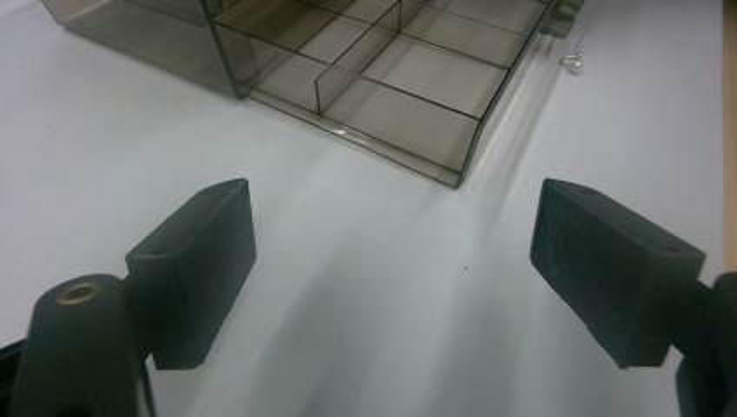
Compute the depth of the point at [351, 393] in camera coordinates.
Around 10.0 cm
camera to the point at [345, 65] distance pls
Around 18.4 cm
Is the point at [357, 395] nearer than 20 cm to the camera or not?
Yes
